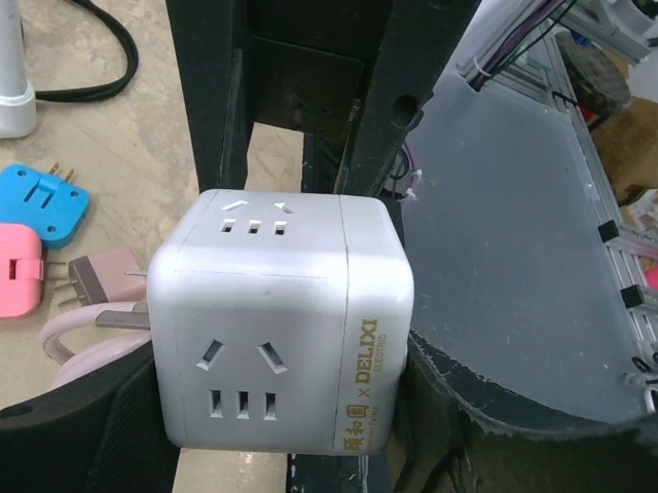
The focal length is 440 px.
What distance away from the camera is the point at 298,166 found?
0.493 m

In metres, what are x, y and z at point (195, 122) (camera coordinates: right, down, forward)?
(-0.041, -0.038, 0.136)

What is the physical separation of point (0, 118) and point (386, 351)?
376 millimetres

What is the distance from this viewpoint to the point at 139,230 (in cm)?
37.3

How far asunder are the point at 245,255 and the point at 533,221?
0.633m

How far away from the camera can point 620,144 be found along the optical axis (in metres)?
2.110

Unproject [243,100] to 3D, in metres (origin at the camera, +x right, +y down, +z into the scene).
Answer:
(-0.028, -0.048, 0.144)

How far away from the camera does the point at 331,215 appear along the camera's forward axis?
11.5 cm

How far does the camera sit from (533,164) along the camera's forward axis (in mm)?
719

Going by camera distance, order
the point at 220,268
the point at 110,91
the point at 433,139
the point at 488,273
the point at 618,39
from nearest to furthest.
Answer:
the point at 220,268, the point at 110,91, the point at 488,273, the point at 433,139, the point at 618,39

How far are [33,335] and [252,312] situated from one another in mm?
289

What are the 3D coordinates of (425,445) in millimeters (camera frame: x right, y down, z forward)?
(19, 40, 88)

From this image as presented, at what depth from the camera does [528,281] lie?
57.3 centimetres

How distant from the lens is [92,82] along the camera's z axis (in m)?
0.419

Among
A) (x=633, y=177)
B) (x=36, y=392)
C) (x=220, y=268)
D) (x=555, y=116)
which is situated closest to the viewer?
(x=220, y=268)

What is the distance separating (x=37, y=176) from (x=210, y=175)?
273 millimetres

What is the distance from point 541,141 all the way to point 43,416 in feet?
2.758

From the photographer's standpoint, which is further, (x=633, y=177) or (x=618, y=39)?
(x=633, y=177)

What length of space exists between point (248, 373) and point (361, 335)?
0.026 meters

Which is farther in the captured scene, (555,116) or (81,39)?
(555,116)

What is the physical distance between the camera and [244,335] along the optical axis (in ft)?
0.305

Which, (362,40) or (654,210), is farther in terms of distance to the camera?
(654,210)

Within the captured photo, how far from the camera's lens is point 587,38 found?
1.158 meters
